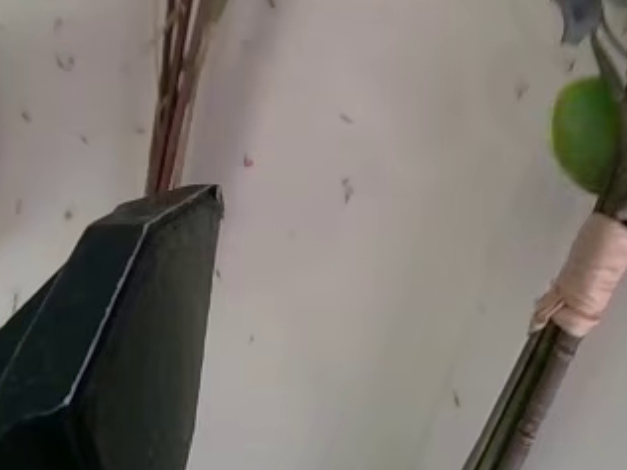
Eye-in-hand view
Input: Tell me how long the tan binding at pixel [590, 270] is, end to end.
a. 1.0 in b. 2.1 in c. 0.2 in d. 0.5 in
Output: a
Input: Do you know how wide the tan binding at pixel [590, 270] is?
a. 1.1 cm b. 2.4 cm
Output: a
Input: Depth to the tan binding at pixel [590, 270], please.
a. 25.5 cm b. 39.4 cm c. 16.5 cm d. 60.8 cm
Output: c
